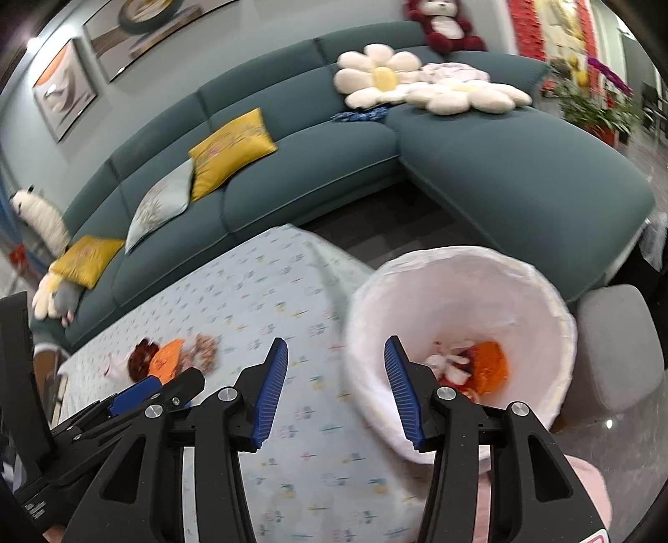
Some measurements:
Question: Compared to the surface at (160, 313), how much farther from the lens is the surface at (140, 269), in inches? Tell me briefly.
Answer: By about 14.7 inches.

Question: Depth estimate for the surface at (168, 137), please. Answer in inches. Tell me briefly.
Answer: About 42.5 inches from the camera.

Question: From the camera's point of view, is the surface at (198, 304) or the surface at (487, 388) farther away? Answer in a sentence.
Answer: The surface at (198, 304) is further away.

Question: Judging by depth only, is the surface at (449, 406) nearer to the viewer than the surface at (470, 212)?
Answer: yes

